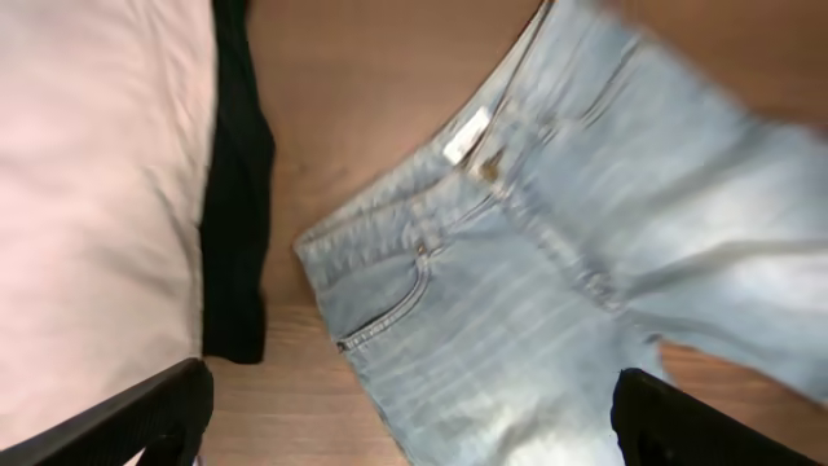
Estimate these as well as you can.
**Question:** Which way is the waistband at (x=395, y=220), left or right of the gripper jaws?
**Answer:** left

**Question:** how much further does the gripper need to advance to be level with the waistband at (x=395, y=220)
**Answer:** 26.6 centimeters

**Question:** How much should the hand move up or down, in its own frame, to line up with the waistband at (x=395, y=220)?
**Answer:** down 8.0 centimeters

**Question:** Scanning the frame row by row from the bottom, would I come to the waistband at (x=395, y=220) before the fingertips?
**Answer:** no

